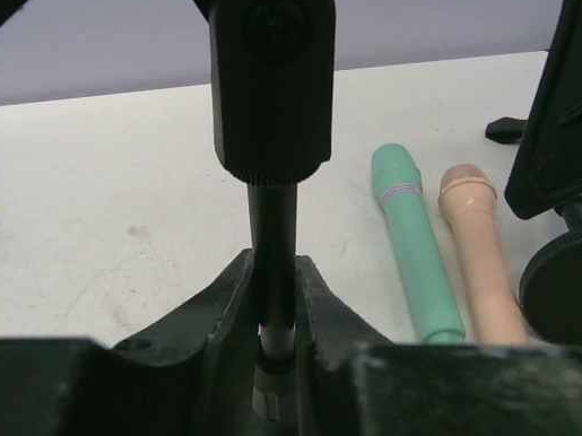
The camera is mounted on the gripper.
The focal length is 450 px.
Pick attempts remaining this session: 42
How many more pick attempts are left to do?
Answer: There are 42 pick attempts left.
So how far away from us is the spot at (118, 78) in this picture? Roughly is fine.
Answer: 57 cm.
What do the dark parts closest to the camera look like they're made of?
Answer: Black plastic, it seems
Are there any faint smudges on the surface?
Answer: Yes, a few faint ones
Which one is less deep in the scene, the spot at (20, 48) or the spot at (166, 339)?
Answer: The spot at (166, 339).
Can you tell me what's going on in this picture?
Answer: Black gripper parts hang over a white surface where a green and a peach microphone-shaped object lie side by side, with more black items at the right.
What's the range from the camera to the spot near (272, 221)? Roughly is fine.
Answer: 11 cm.
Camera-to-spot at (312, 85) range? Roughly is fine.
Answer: 9 cm.
